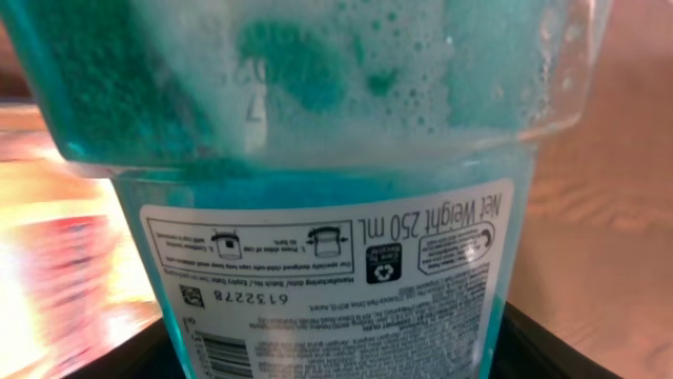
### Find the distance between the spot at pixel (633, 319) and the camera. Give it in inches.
The spot at pixel (633, 319) lies at roughly 19.9 in from the camera.

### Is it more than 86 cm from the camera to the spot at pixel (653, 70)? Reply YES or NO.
NO.

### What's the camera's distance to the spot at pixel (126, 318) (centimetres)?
In camera coordinates, the spot at pixel (126, 318) has a depth of 17.7 cm.

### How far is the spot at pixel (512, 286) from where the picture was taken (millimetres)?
Along the camera's viewing axis, the spot at pixel (512, 286) is 376 mm out.

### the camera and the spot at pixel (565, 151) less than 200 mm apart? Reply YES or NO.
NO.

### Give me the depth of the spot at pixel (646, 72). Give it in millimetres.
The camera sees the spot at pixel (646, 72) at a depth of 463 mm.

